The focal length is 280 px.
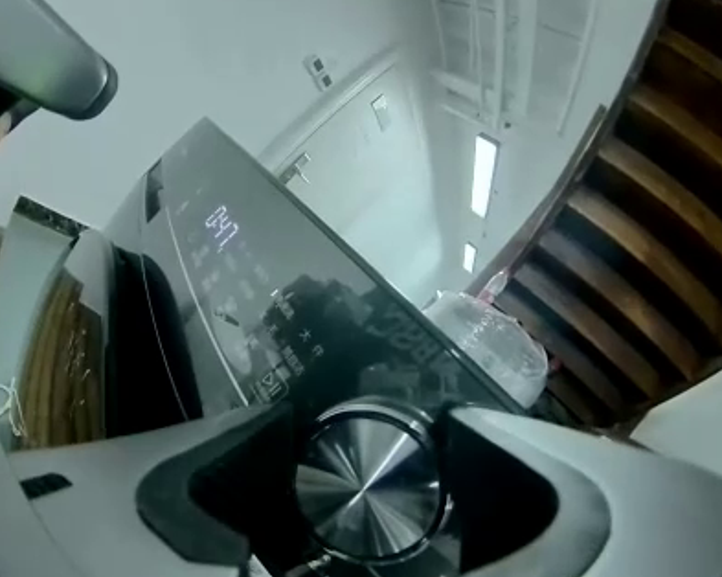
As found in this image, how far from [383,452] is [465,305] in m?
0.94

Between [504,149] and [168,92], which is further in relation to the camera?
[504,149]

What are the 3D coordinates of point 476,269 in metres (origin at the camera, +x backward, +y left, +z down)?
(-4.291, -1.883, -0.306)

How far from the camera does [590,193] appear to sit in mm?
1043

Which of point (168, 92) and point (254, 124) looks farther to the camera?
point (254, 124)

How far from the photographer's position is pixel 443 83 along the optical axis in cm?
170.0

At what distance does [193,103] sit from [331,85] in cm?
77.7

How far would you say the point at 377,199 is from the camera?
2402 millimetres

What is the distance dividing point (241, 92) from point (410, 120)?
53.26 inches

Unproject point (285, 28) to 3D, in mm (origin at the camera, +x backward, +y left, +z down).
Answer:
(-1000, 370, -1245)

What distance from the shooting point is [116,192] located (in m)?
1.03

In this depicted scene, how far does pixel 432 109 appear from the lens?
2.01 meters

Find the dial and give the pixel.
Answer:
(370, 482)

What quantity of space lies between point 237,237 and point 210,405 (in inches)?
4.17

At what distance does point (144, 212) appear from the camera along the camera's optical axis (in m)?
0.26

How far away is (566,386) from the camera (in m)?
1.56

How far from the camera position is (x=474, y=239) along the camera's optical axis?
3885 mm

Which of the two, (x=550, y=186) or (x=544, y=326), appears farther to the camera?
(x=550, y=186)
